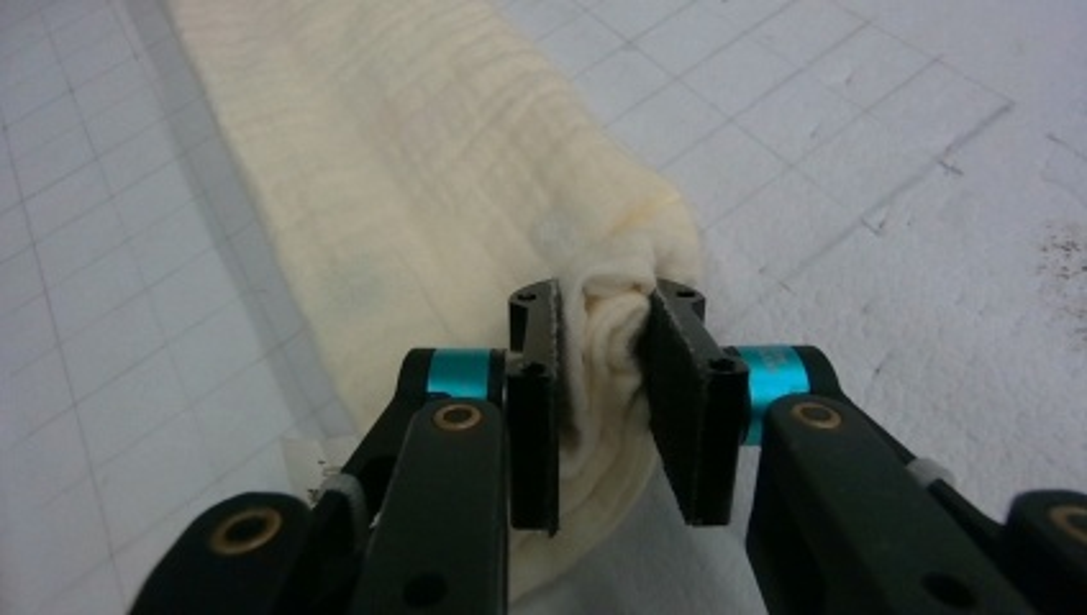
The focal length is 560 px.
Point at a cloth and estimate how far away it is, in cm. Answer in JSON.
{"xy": [396, 165], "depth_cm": 14.0}
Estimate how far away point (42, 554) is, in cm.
11.5
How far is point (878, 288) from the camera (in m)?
0.111
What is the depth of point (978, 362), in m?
0.102
